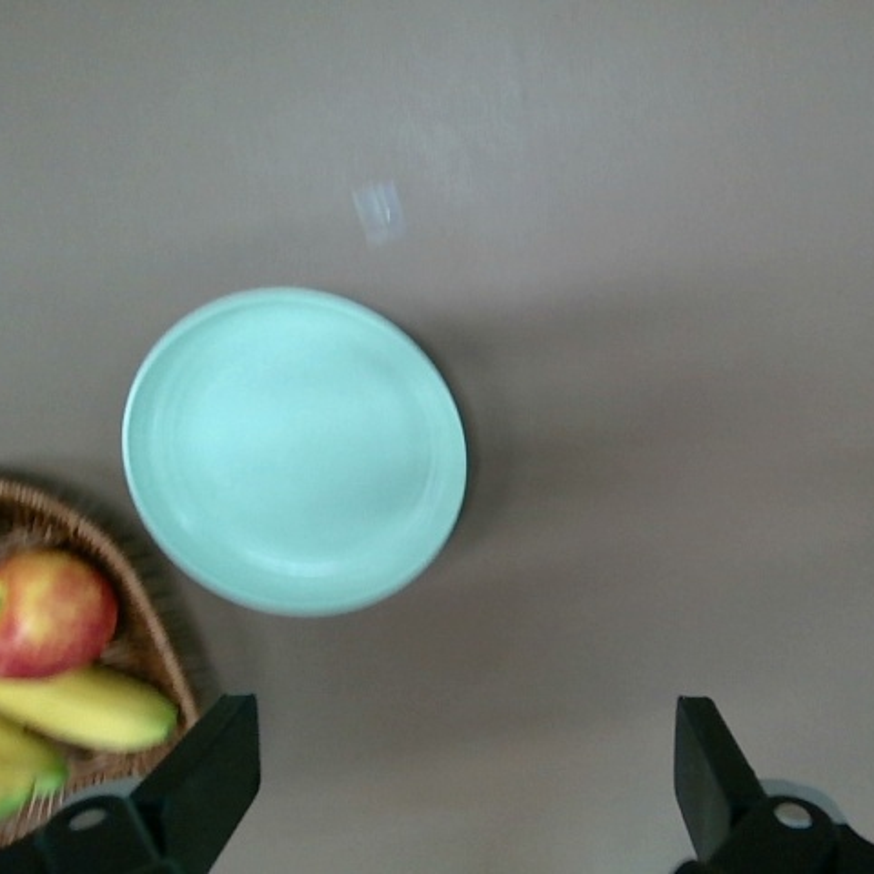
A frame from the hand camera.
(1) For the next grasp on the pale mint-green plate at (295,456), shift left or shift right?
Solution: left
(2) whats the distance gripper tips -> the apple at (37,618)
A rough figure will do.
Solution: about 34 centimetres
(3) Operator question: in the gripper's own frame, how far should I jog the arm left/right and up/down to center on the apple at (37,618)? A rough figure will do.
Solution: 25 centimetres to the left and 5 centimetres down
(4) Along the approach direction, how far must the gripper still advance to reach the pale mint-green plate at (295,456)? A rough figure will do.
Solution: about 27 centimetres
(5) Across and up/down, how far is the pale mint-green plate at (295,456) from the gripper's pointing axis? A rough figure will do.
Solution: 12 centimetres to the left and 3 centimetres up
